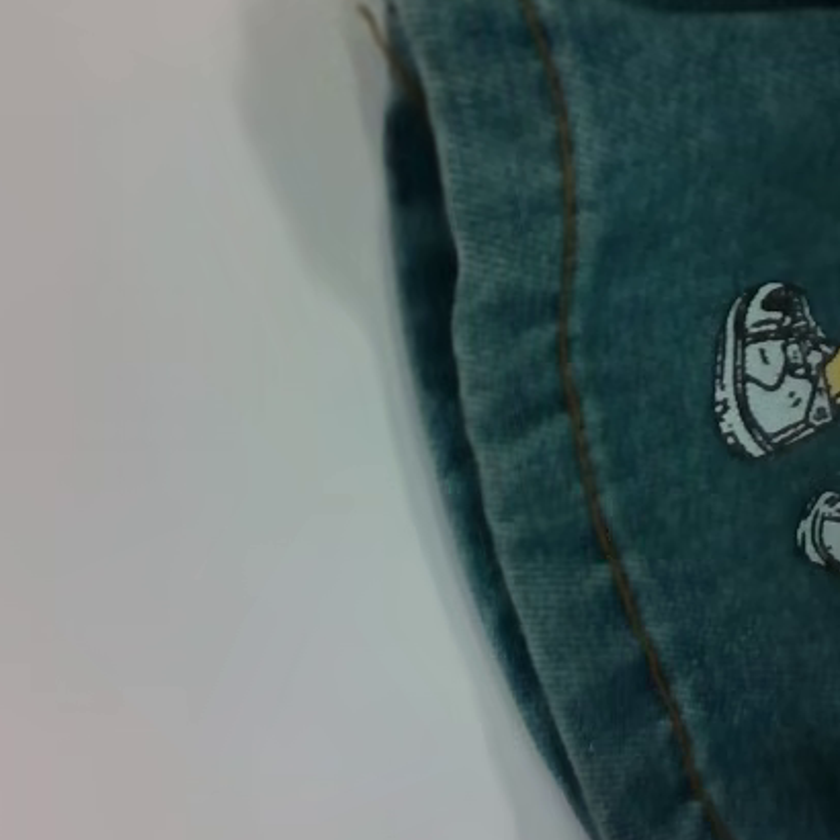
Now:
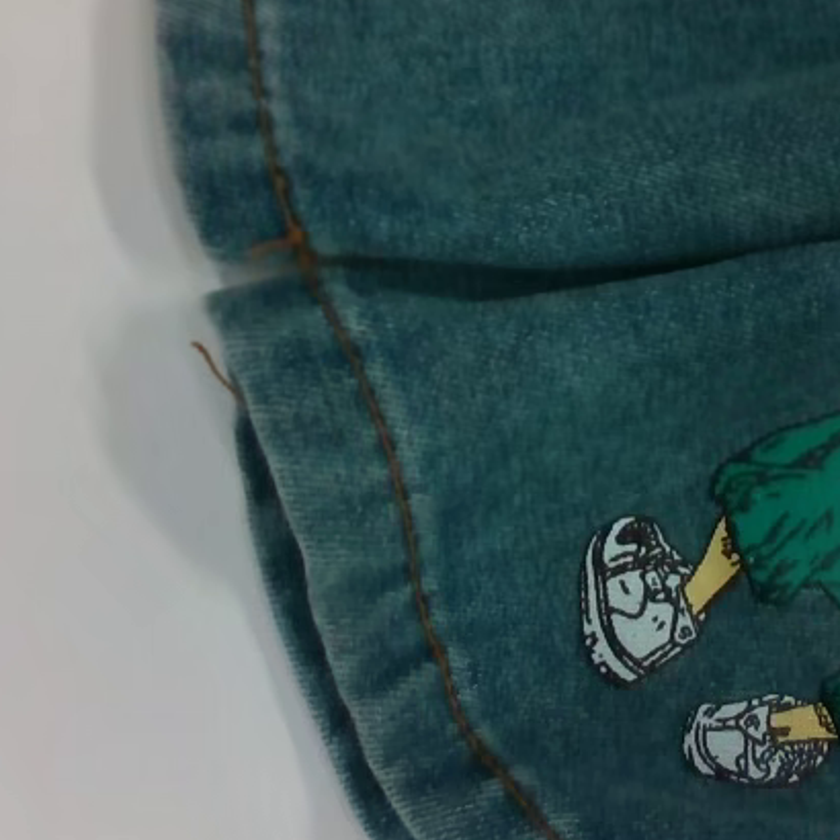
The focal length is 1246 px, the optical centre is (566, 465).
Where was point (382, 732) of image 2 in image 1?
[505, 481]
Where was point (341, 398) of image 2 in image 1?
[523, 81]
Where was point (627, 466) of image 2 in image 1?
[792, 226]
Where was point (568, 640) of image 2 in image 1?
[698, 404]
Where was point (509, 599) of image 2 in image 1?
[651, 352]
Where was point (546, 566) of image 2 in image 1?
[693, 323]
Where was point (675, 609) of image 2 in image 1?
[813, 387]
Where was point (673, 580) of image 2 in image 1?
[814, 357]
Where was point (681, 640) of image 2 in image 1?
[815, 421]
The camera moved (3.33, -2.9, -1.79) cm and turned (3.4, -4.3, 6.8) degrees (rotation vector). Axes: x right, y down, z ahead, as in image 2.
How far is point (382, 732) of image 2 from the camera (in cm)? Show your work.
In image 1: (505, 481)
Lens distortion: small
With the camera's turn undone = (505, 481) rotated by (-3.4, 4.3, -6.8) degrees = (605, 556)
Shift in x = 605 - 382 = 223 px
Pixels from centre = 605 - 566 = 39 px
Depth = (focal length * move right - pixels from centre * move ahead) / shift = (1246 * 3.33 - 39 * (-1.79)) / 223 = (4149.18 - (-69.81)) / 223 = 4218.99 / 223 = 18.9 cm
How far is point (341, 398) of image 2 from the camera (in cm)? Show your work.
In image 1: (523, 81)
Lens distortion: small
With the camera's turn undone = (523, 81) rotated by (-3.4, 4.3, -6.8) degrees = (576, 163)
Shift in x = 576 - 341 = 235 px
Pixels from centre = 576 - 566 = 10 px
Depth = (focal length * move right - pixels from centre * move ahead) / shift = (1246 * 3.33 - 10 * (-1.79)) / 235 = (4149.18 - (-17.9)) / 235 = 4167.08 / 235 = 17.7 cm
